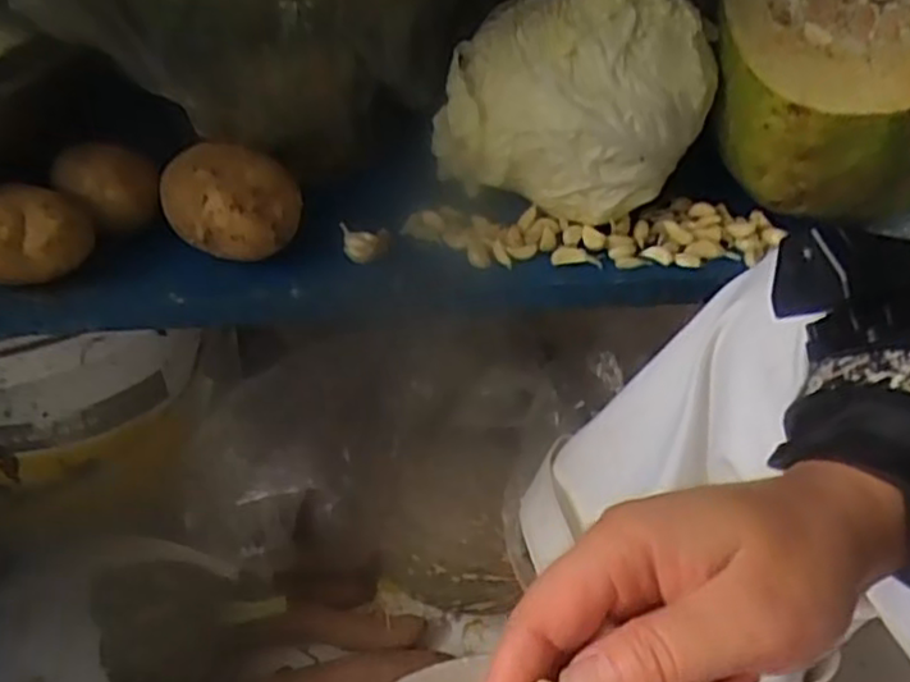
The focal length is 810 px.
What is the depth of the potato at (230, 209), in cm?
49.4
